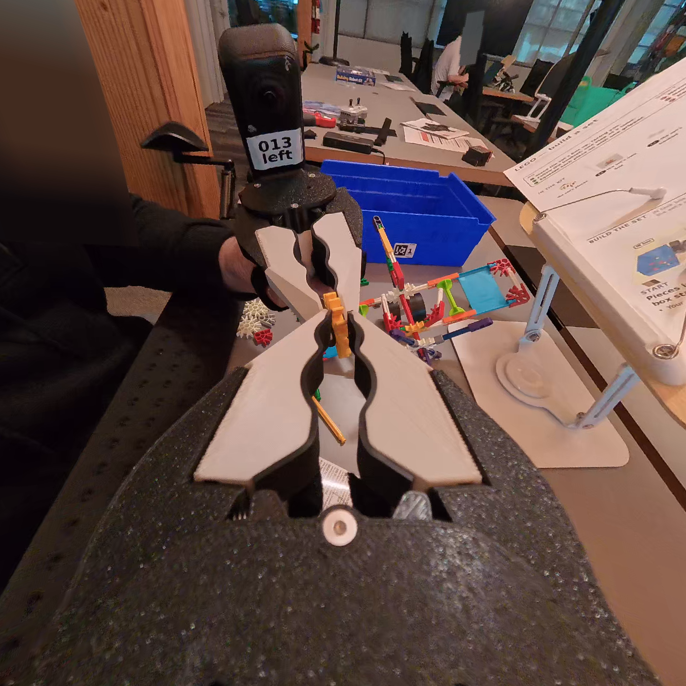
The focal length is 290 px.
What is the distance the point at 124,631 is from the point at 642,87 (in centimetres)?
60.4

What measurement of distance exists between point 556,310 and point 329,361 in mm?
423

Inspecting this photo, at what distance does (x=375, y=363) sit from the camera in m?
0.099

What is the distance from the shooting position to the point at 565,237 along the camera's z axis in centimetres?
28.2

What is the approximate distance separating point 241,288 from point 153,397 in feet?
0.483

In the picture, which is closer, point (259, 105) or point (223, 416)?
point (223, 416)

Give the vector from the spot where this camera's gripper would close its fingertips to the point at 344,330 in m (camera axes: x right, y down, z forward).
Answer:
(0.000, 0.008, 0.001)

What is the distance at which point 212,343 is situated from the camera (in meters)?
0.349

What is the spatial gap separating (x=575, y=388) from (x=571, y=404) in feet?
0.108

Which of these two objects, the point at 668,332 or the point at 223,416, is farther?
the point at 668,332

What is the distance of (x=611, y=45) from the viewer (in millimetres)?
4593

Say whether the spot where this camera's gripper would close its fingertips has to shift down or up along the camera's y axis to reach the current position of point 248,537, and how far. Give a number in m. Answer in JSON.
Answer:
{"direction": "down", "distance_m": 0.048}

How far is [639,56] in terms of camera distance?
4.373 m

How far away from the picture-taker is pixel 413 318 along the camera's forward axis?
35.5 cm

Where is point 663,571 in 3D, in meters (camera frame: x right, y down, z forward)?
(0.292, 0.208, 0.263)

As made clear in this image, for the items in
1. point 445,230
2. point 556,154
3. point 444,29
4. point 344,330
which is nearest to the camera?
point 344,330

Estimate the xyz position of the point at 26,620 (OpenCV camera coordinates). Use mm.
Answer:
(-204, 179, 185)

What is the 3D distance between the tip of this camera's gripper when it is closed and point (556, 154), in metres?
0.427

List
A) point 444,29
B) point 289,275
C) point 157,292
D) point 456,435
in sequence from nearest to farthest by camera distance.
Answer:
1. point 456,435
2. point 289,275
3. point 157,292
4. point 444,29

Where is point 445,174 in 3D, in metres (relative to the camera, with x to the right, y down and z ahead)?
(0.281, -0.462, 0.791)

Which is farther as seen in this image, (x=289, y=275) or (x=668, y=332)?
(x=668, y=332)

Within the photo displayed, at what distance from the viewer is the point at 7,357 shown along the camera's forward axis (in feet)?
0.776

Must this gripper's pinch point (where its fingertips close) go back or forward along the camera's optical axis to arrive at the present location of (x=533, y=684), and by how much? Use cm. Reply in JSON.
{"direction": "back", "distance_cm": 11.6}

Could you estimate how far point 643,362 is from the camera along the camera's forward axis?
0.207 metres

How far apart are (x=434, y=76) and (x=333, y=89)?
3200 millimetres

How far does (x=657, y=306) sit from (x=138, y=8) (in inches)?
33.59

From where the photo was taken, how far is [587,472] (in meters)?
0.316
